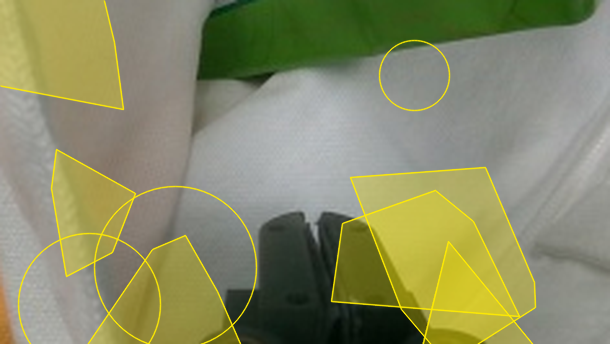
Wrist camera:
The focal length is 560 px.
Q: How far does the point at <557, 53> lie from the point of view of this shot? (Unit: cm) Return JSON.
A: {"result_cm": 13.7}
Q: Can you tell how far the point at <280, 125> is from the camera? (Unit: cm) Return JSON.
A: {"result_cm": 11.8}
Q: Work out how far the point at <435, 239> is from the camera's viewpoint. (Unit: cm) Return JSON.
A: {"result_cm": 12.9}
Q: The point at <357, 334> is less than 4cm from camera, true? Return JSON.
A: {"result": false}
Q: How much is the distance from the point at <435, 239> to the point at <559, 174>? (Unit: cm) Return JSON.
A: {"result_cm": 3.3}
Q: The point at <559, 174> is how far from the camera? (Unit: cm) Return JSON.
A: {"result_cm": 13.6}
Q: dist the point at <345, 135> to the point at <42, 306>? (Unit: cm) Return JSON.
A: {"result_cm": 6.8}
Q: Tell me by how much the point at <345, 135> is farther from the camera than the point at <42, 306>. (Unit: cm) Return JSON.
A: {"result_cm": 4.4}
